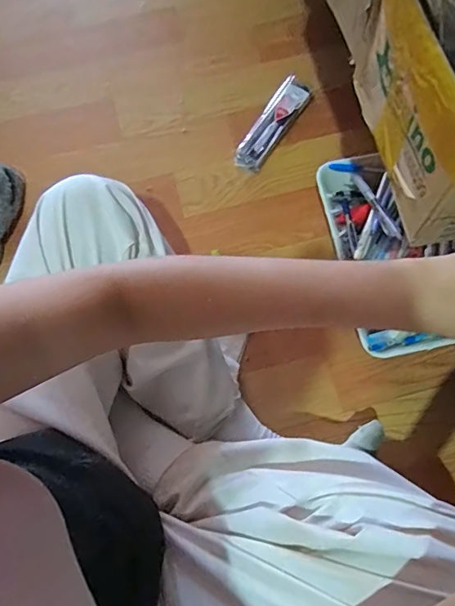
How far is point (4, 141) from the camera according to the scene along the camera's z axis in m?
0.746

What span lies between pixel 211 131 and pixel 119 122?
0.148 m

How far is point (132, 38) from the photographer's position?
0.786 metres

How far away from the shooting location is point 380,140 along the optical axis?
1.305 ft

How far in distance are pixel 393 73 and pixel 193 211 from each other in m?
0.397

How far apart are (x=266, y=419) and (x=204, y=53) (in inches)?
24.01

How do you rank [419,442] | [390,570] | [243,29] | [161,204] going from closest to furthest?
[390,570]
[419,442]
[161,204]
[243,29]

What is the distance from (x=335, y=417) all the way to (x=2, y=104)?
715 mm

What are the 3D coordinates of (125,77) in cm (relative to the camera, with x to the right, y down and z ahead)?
(-16.7, -36.9, 76.4)

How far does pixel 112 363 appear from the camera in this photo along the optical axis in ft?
1.730

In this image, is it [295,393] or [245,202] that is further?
[245,202]

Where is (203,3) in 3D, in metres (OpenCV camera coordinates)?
(-0.040, -0.520, 0.807)

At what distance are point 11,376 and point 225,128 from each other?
59.5 centimetres

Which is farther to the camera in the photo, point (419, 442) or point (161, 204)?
point (161, 204)

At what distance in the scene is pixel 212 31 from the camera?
79.4 cm

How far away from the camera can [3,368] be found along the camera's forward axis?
0.252 m

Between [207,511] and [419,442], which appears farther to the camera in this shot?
[419,442]

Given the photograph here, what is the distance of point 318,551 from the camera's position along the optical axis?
389mm

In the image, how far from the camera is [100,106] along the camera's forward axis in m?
0.756

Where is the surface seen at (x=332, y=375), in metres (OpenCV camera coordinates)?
(0.142, 0.098, 0.615)

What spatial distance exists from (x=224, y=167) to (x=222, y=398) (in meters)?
0.369

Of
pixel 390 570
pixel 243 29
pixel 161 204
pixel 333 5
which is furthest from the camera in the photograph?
pixel 243 29

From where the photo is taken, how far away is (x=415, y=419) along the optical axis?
58.8 centimetres
